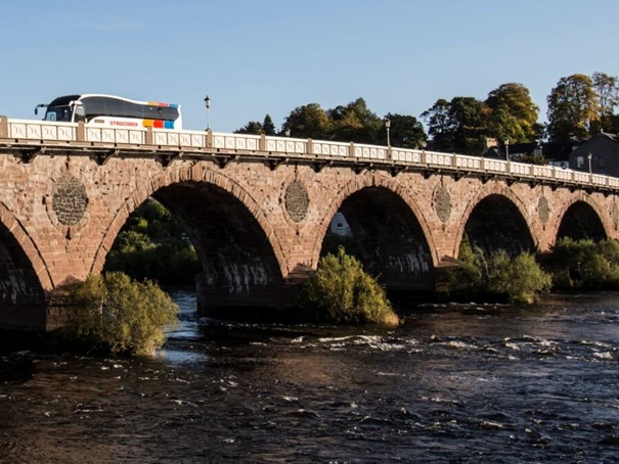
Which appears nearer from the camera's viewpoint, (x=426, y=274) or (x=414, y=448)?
(x=414, y=448)

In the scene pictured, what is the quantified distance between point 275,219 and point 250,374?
656 inches

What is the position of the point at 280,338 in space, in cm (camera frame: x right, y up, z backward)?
(-122, -453, -3786)

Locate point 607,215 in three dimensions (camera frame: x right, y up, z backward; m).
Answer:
(25.55, 1.44, -79.34)

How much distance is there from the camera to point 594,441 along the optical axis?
20905 mm

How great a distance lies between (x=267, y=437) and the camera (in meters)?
21.1

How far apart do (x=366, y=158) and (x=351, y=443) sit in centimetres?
3135

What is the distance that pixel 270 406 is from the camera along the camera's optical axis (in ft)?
80.2

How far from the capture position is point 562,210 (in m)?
72.4

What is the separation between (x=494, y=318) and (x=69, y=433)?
2804cm

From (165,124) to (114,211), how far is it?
14485 millimetres

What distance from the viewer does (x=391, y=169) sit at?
5326 centimetres

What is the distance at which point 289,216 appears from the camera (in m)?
46.0

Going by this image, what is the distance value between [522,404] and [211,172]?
2059 centimetres

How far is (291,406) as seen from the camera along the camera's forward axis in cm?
2448

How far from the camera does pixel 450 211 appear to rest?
59.0 meters

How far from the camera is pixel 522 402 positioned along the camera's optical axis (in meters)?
24.9

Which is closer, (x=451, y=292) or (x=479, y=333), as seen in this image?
(x=479, y=333)

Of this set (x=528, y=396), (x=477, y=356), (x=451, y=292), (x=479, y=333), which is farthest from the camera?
(x=451, y=292)

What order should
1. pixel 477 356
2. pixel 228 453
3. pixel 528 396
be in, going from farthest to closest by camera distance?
pixel 477 356
pixel 528 396
pixel 228 453

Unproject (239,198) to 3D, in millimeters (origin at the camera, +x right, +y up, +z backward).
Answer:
(-3326, 1590, -42651)

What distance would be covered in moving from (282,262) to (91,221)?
41.8ft
